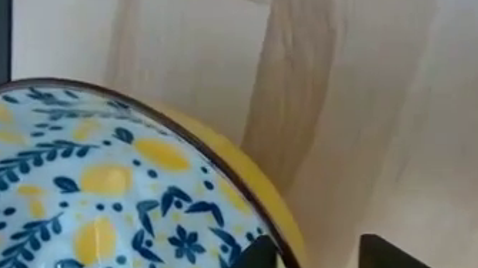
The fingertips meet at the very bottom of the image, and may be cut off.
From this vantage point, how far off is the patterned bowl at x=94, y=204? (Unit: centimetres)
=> ~14.9 cm.
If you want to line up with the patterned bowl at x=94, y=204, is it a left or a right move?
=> Left.
